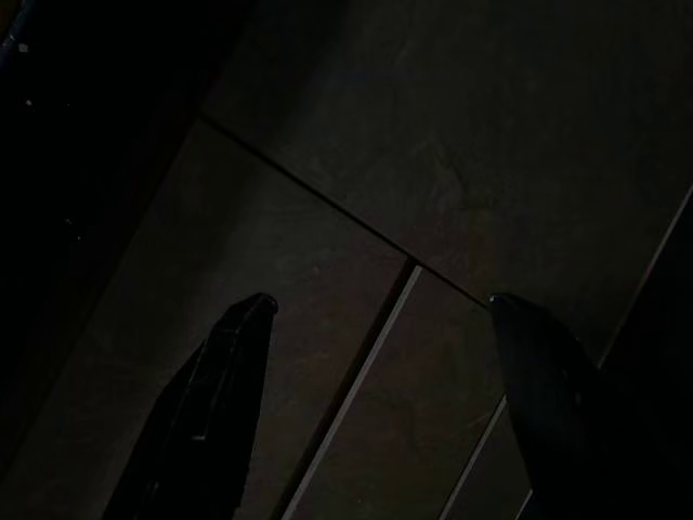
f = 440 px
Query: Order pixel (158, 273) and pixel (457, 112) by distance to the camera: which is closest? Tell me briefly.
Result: Closer: pixel (158, 273)
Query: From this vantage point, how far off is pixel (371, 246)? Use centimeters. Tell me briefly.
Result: 32.7 cm from the camera.
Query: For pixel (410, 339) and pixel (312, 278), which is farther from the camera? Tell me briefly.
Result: I'd go with pixel (410, 339).
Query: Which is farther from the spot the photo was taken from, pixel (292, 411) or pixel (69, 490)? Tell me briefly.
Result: Pixel (292, 411) is the farther one.
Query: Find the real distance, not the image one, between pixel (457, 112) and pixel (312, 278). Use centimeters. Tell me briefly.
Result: About 16.0 cm, straight-line.
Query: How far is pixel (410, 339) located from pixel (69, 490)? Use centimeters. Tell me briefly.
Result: About 25.4 cm.
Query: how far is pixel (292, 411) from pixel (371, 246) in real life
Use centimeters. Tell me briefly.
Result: About 13.9 cm, straight-line.
